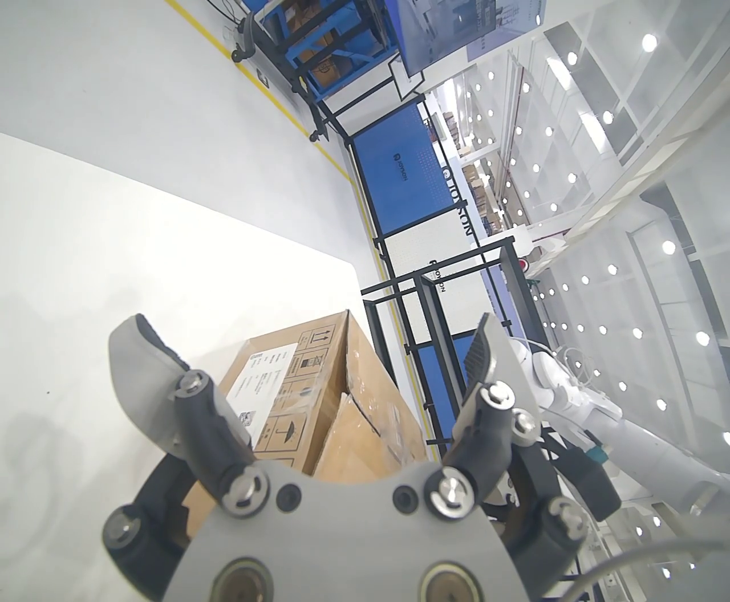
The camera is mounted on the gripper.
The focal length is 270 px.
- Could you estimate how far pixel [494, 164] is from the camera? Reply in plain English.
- 4.45 m.
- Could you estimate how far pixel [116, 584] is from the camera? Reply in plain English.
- 0.18 m.
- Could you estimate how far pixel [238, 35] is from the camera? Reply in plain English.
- 1.89 m.
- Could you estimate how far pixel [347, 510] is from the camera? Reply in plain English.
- 0.05 m.
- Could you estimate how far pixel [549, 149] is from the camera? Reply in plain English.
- 3.94 m.
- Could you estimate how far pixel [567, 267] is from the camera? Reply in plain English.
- 4.45 m.
